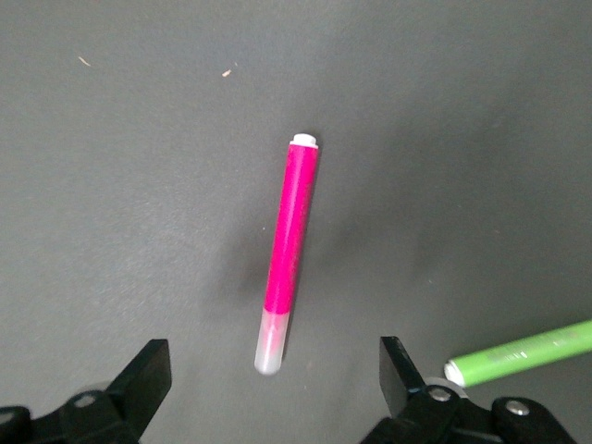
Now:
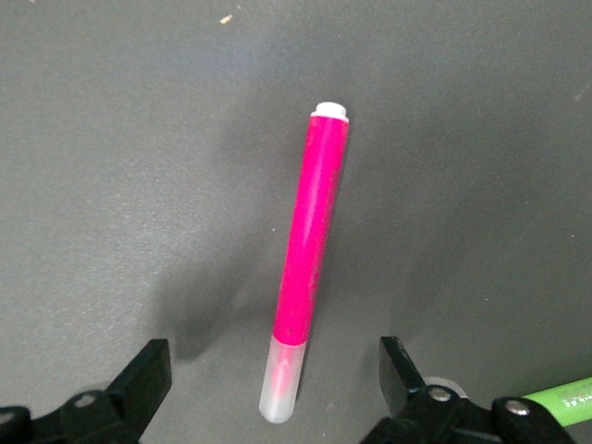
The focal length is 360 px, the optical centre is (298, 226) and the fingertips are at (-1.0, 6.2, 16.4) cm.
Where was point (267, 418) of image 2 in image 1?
[260, 371]
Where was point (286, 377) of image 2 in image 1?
[274, 340]
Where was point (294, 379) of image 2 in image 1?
[281, 341]
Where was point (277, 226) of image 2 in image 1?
[266, 225]
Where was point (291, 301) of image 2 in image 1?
[277, 282]
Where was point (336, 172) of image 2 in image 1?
[309, 185]
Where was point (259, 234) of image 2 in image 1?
[253, 232]
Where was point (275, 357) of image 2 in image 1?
[265, 324]
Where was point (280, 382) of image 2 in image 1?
[270, 343]
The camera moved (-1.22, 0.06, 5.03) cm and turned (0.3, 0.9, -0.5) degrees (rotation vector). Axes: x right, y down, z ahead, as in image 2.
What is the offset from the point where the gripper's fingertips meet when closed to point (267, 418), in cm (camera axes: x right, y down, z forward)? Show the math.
In image 1: (260, 371)
Lens distortion: small
Without the rotation = (260, 371) rotated by (-0.3, -0.9, 0.5) degrees = (253, 373)
Shift in y = 373 - 418 = -45 px
Pixels from centre = 373 - 226 = 147 px
Depth = (focal length * move down - pixels from centre * move ahead) / shift = (360 * 0.06 - 147 * 5.03) / (-45) = (21.6 - 739.41) / (-45) = -717.81 / (-45) = 16.0 cm
Right of the camera = (x - centre x) * depth / focal length = (267 - 298) * 16.0 / 360 = -1.4 cm
Down from the camera = (y - centre y) * depth / focal length = (418 - 226) * 16.0 / 360 = 8.5 cm
From the fingertips = (right, down, depth) - fingertips = (-1.4, 8.5, 16.0) - (-1.0, 6.2, 16.4) = (-0.4, 2.3, -0.4) cm
Would closing now pinch that exact spot? no
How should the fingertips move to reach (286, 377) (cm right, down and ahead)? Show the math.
In image 1: (274, 340)
Lens distortion: small
Without the rotation = (274, 340) rotated by (-0.3, -0.9, 0.5) degrees = (267, 342)
Shift in y = 342 - 377 = -35 px
Pixels from centre = 342 - 226 = 116 px
Depth = (focal length * move down - pixels from centre * move ahead) / shift = (360 * 0.06 - 116 * 5.03) / (-35) = (21.6 - 583.48) / (-35) = -561.88 / (-35) = 16.1 cm
Right of the camera = (x - centre x) * depth / focal length = (286 - 298) * 16.1 / 360 = -0.5 cm
Down from the camera = (y - centre y) * depth / focal length = (377 - 226) * 16.1 / 360 = 6.8 cm
From the fingertips = (right, down, depth) - fingertips = (-0.5, 6.8, 16.1) - (-1.0, 6.2, 16.4) = (0.5, 0.6, -0.3) cm
Would closing now pinch that exact spot? yes
